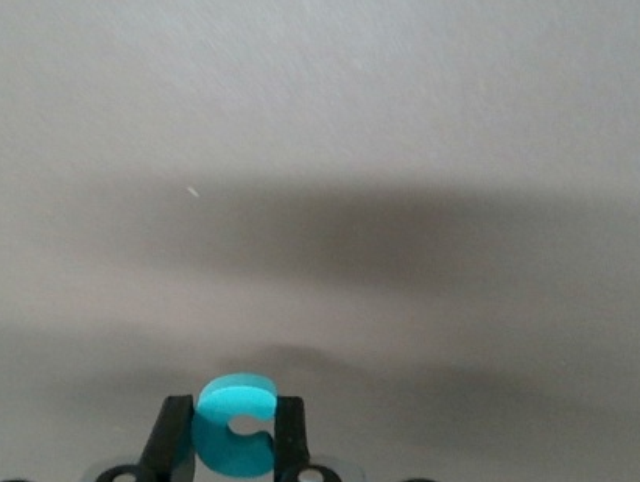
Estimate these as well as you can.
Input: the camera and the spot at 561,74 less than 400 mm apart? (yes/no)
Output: yes
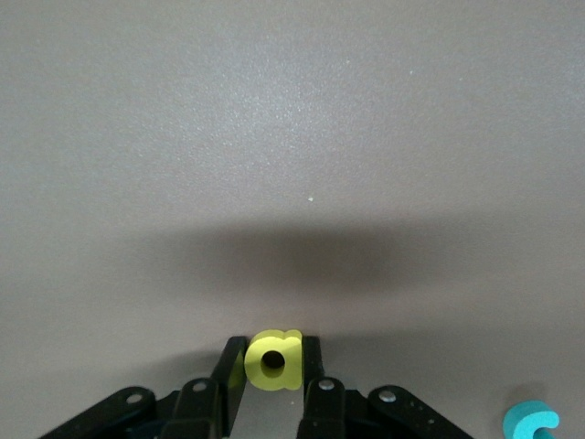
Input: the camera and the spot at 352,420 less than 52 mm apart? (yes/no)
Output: no
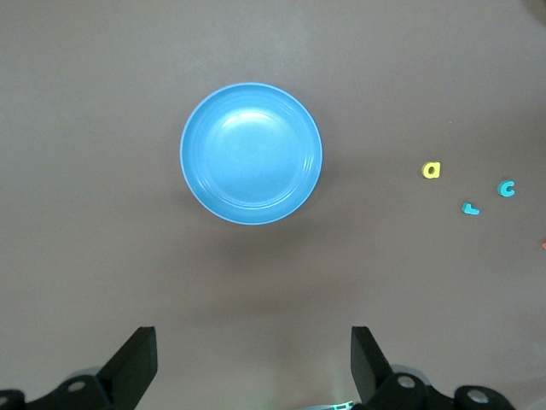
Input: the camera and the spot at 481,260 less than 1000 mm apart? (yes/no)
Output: yes
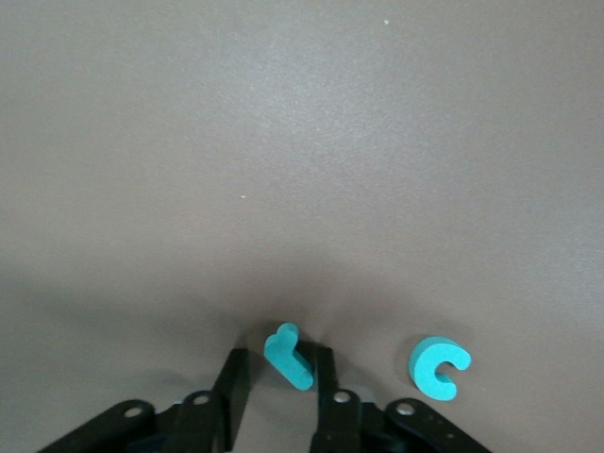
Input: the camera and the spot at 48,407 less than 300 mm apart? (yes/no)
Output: yes
